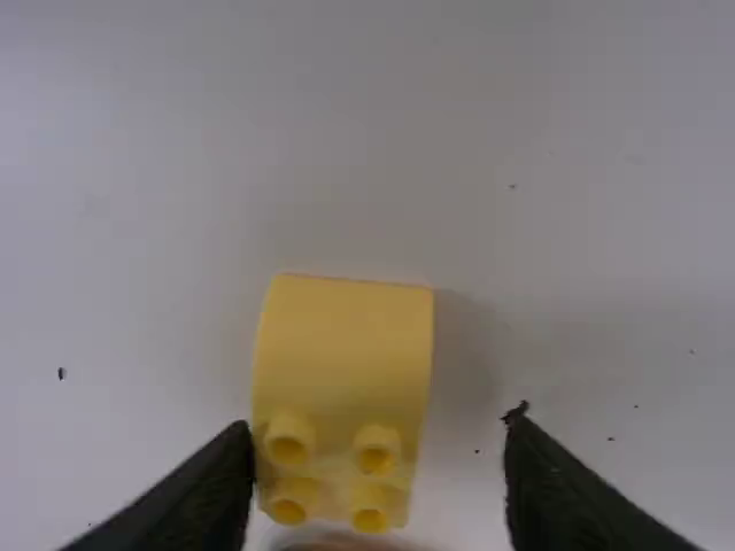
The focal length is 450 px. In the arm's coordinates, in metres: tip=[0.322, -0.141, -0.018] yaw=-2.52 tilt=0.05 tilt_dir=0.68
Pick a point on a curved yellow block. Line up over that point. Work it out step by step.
Curved yellow block: at (346, 344)
Going straight down, the gripper lands at: (379, 442)
Error right in the picture ≈ -0.005 m
Error up in the picture ≈ 0.027 m
Picture right, in the arm's axes = (cos(yaw), sin(yaw)) = (cos(-2.52), sin(-2.52)) = (-0.813, -0.582)
Picture up, in the arm's axes = (-sin(yaw), cos(yaw)) = (0.582, -0.813)
Move = error right × picture right + error up × picture up = -0.005 × (-0.813, -0.582) + 0.027 × (0.582, -0.813) = (0.020, -0.019) m
New position = tip + move = (0.322, -0.141) + (0.020, -0.019) = (0.342, -0.160) m
Length of the move = √(0.020² + (-0.019)²) = 0.028 m
Lined up before moving (within 0.02 m)? 0.028 ≥ 0.02, so no
